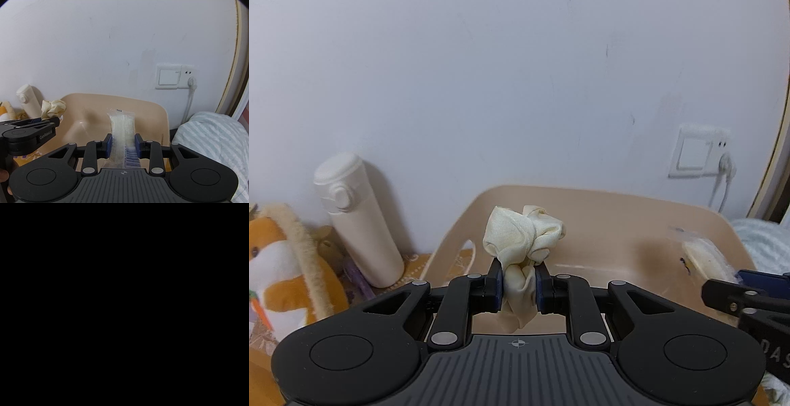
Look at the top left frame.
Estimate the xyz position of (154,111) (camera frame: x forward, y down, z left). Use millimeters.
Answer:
(278, 6, -76)

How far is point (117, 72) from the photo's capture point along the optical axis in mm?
338

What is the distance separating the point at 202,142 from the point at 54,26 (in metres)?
0.55

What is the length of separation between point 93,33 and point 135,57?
13.7cm

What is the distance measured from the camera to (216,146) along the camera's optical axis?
0.25 m

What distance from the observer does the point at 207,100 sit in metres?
0.44

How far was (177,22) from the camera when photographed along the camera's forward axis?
243mm

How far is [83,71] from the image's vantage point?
323 millimetres

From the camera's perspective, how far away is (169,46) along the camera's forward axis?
0.29m

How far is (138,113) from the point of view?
0.30 m

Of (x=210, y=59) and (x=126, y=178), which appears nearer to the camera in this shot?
(x=126, y=178)

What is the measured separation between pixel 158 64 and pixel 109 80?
16.2 cm

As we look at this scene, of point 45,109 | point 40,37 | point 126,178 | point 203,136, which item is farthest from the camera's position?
point 203,136

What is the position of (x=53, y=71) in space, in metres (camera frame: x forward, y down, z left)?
(0.307, -0.120, 0.221)

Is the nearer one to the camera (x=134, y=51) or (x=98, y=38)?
(x=98, y=38)

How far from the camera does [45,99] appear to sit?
1.197ft

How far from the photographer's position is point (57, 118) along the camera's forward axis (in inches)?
7.86

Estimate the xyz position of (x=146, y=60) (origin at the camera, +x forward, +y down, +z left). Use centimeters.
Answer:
(32.1, -14.4, -6.8)

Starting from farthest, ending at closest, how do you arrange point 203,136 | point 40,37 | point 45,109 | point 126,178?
point 203,136, point 40,37, point 45,109, point 126,178

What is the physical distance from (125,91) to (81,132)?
0.656 ft

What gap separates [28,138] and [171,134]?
42.0 cm

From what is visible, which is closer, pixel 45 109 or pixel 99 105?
pixel 45 109

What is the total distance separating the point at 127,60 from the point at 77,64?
149mm
